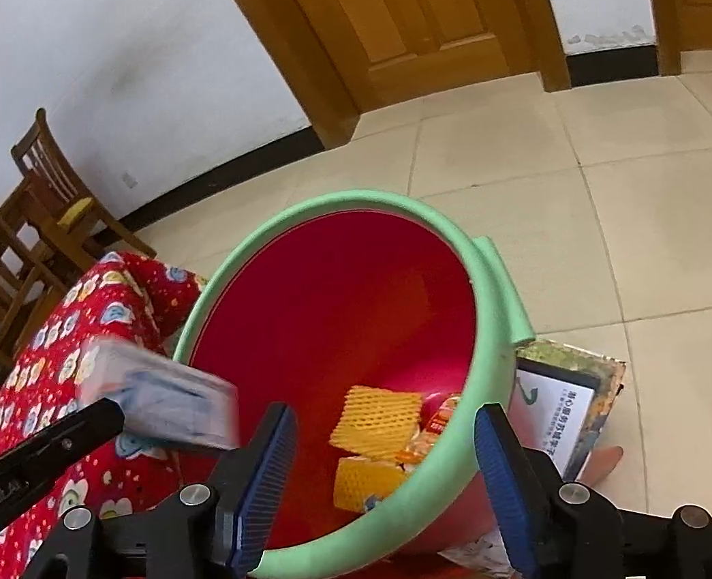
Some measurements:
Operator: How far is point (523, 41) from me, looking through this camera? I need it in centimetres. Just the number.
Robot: 130.7
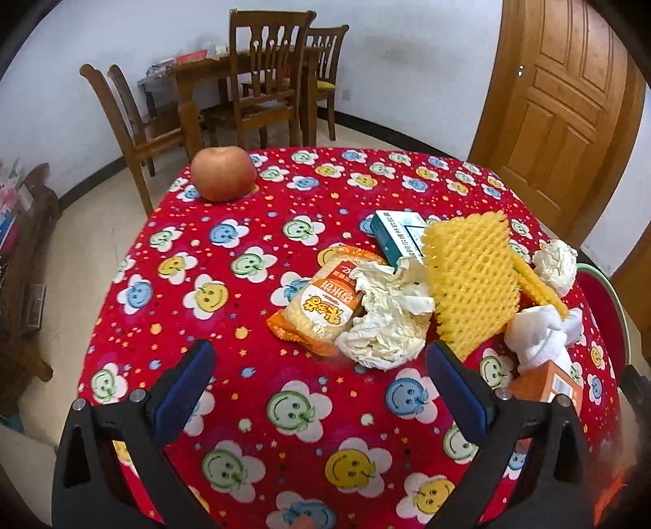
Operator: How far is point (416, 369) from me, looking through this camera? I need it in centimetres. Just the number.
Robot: 15.0
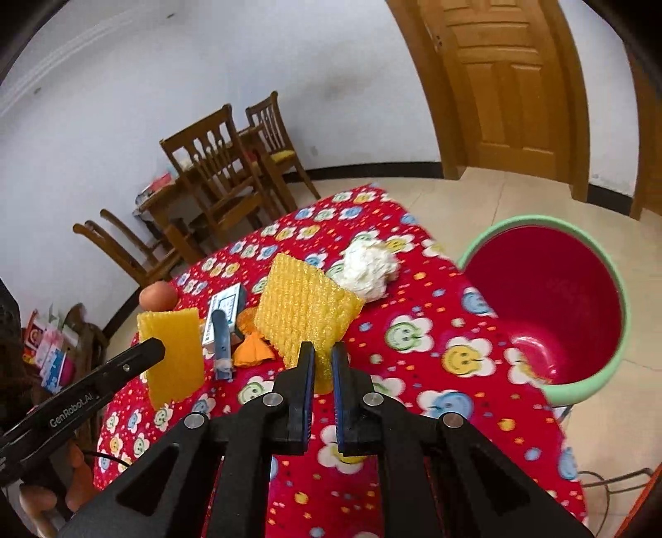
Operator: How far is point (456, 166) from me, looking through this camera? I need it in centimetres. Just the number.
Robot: 137.1
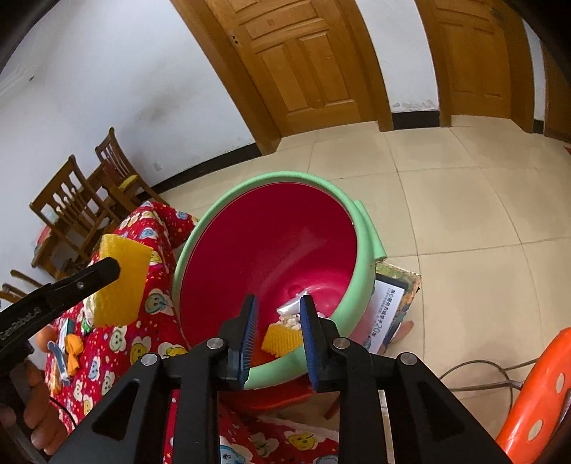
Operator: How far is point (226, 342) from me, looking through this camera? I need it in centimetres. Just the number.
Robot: 7.9
